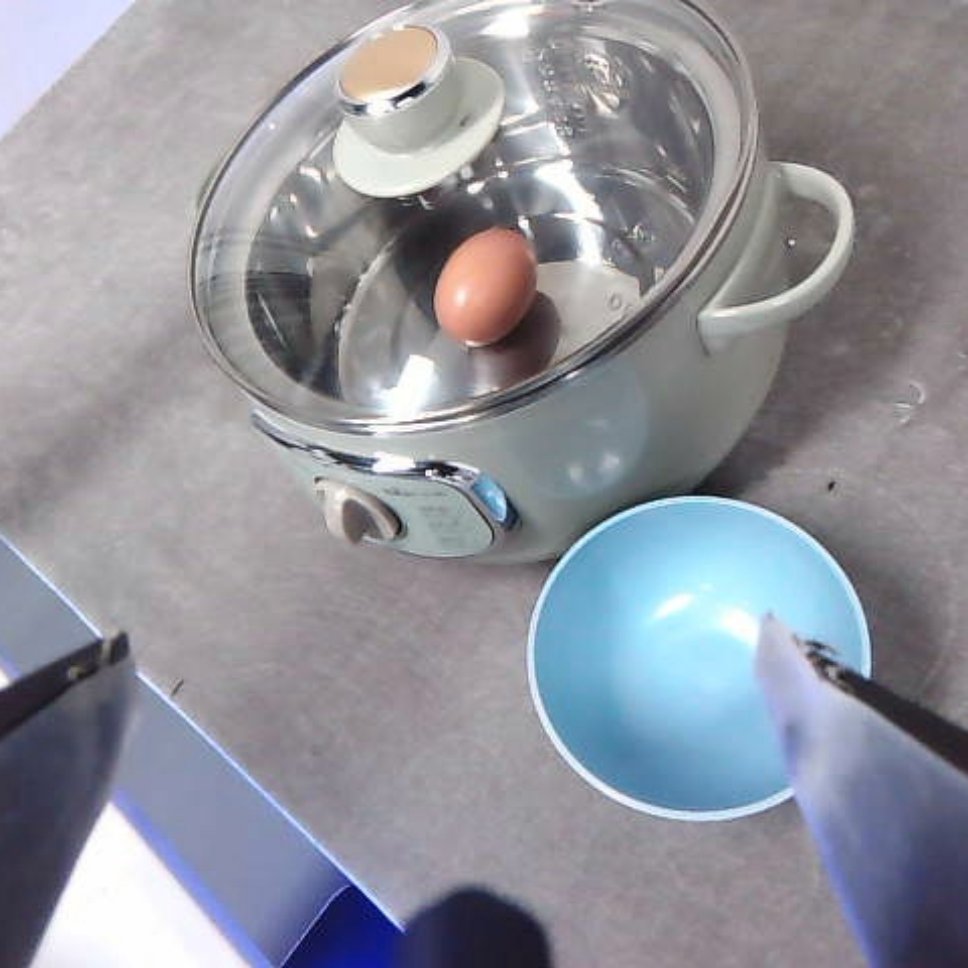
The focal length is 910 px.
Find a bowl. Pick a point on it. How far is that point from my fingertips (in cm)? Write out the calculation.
Where the fingertips would meet: at (457, 656), depth ≈ 13.4 cm
Bowl: at (692, 654), depth ≈ 37.3 cm
Forward = object depth - fingertip depth = 37.3 - 13.4 = 23.9 cm
Right of the fingertips ≈ 9.6 cm
Down from the fingertips ≈ 4.5 cm
Total distance = √(forward² + right² + down²) = √(23.9² + 9.6² + 4.5²) = 26.1 cm
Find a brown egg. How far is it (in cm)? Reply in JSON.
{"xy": [485, 283], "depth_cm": 40.1}
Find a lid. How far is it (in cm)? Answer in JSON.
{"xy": [603, 122], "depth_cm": 39.5}
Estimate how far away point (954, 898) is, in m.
0.093
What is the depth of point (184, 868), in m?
0.427
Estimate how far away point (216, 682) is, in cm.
46.1
